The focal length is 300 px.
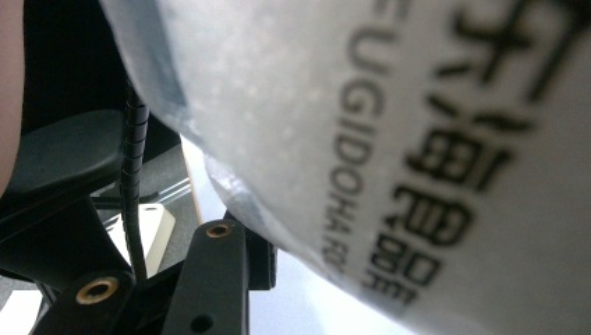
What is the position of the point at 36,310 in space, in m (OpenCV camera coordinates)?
(-0.949, 0.528, 1.109)

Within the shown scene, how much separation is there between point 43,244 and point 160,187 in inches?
45.25

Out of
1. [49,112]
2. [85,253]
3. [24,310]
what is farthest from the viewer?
[24,310]

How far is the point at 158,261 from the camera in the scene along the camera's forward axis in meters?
1.08

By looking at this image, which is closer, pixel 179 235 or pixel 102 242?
pixel 102 242

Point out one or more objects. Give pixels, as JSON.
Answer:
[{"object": "printed pouch", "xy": [390, 126]}]

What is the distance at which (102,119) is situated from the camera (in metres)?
0.25

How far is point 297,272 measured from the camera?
21.1 cm

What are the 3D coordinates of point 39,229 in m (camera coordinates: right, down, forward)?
(-0.212, 0.052, 0.249)

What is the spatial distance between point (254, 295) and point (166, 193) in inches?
48.22

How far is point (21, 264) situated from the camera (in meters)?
0.26

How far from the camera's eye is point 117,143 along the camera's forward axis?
0.22 metres

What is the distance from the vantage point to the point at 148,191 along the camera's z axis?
1345 mm

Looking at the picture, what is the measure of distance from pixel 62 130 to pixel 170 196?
1119 mm

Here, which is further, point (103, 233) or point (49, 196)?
point (103, 233)

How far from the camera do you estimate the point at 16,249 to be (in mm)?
245

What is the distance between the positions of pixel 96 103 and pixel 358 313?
0.920ft

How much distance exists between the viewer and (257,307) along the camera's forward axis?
0.674 feet
